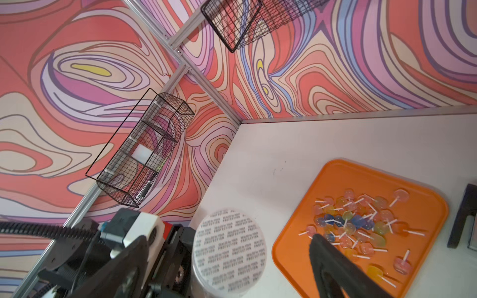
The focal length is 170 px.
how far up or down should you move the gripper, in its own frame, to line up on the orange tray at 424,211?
Down: 148 millimetres.
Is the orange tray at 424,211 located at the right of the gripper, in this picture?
Yes.
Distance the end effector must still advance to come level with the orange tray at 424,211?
Around 169 millimetres.
